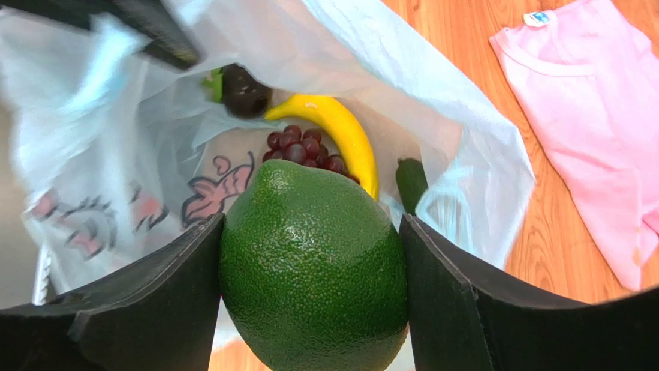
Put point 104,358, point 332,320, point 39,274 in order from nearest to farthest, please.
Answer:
point 104,358 → point 332,320 → point 39,274

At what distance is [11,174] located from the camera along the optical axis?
1.337 feet

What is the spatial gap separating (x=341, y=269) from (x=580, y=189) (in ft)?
1.422

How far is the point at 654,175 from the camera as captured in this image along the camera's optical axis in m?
0.438

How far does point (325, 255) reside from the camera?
0.375 ft

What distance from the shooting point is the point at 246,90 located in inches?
15.65

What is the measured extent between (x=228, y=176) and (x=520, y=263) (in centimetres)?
33.5

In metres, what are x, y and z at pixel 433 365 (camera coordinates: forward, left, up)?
(0.101, -0.027, -0.046)

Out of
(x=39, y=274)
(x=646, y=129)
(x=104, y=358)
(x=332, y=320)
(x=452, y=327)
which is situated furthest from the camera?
(x=646, y=129)

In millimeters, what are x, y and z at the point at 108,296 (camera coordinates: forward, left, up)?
(73, 43, -22)

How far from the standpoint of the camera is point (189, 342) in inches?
4.01

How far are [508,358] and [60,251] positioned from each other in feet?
0.836

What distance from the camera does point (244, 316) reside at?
120mm

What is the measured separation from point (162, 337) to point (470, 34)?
0.508 m

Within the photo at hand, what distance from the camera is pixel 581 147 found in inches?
17.41

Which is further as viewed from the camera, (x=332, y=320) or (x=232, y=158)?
(x=232, y=158)

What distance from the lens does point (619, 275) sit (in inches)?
16.95

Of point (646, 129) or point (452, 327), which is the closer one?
point (452, 327)

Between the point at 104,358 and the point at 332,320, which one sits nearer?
the point at 104,358

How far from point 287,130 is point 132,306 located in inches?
13.81

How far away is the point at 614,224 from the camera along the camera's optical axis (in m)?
0.433

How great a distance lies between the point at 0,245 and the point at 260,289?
0.432 m

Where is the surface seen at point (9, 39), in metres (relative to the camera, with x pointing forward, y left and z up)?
(0.155, 0.135, 0.062)
